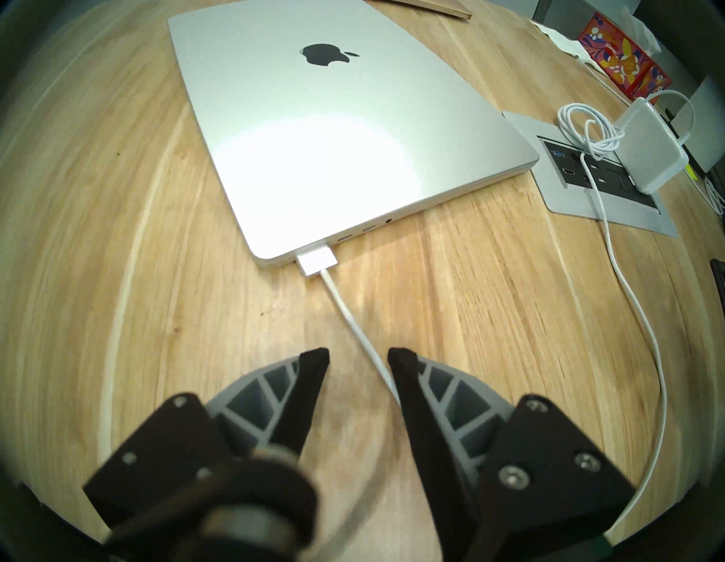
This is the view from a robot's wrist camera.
How far does the camera sit from the desk at pixel 490,313? Answer: 15.5 cm or so.
How much is the distance from the MacBook at pixel 315,137 to the desk at pixel 490,313? Answer: ~14.7 cm
how far away is the MacBook at pixel 315,137 from the camera in this shot Answer: Looks like 16.0 cm.
How much distance separates the camera from pixel 153,44? Answer: Roughly 20.4 cm from the viewpoint.
In this picture, how far from the camera is pixel 456,127? Answer: Roughly 19.0 cm.
For pixel 277,143 and pixel 200,351, how much farther from the camera is the first? Answer: By about 3.4 cm.
From the camera, how far is pixel 393,427? Answer: Roughly 12.3 cm.
Tell me if pixel 524,302 is nearer to the camera than 9 cm. (yes/no) Answer: no
